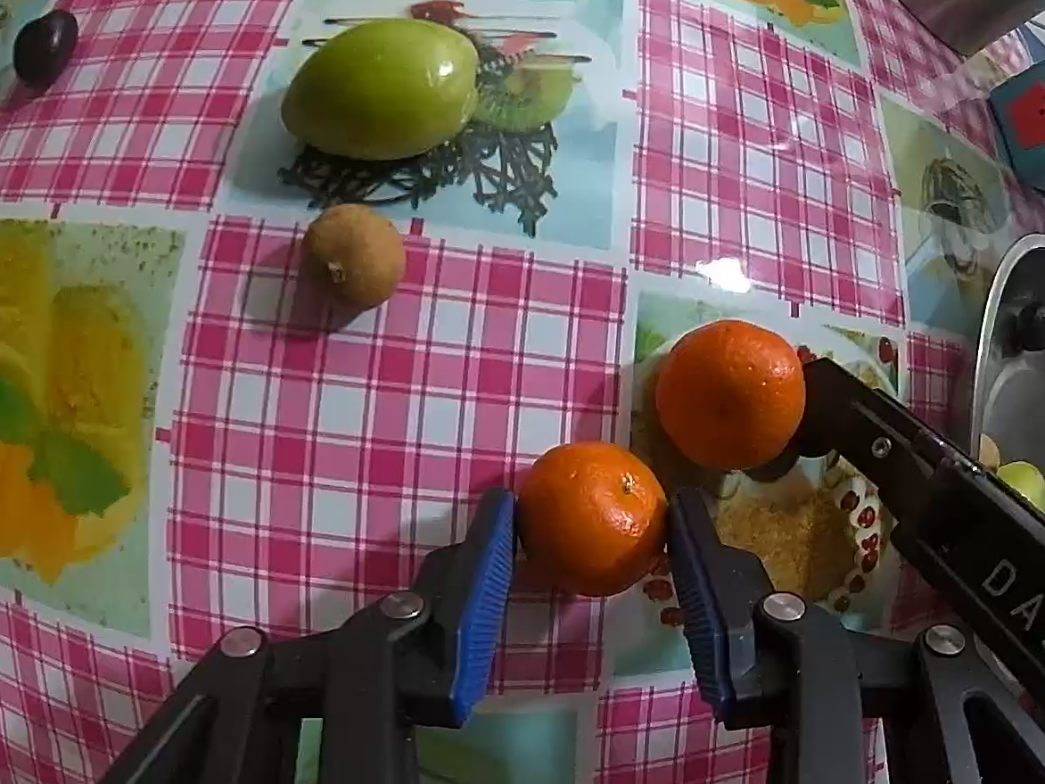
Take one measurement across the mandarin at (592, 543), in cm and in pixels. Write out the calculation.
Actual span ≈ 3.5 cm
Opposite edges: (592, 441), (592, 598)
Apparent span = 598 - 441 = 157 px
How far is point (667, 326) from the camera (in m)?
0.159
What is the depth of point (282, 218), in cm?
12.9
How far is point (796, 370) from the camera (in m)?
0.133
